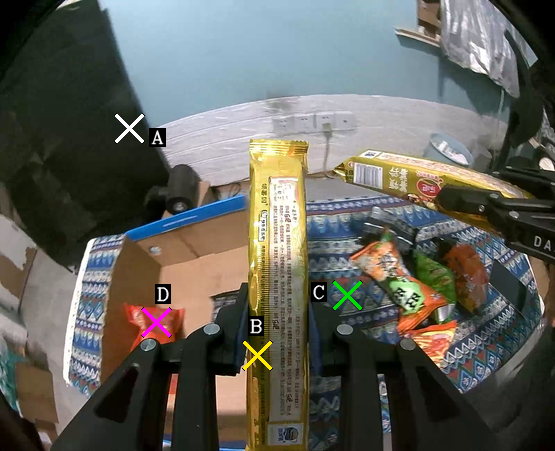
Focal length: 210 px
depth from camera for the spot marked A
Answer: 56.5 cm.
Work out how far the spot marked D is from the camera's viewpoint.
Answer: I'd say 25.6 cm.
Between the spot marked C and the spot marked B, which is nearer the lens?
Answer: The spot marked B is closer.
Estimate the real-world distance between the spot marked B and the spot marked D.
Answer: 24.6 cm or so.
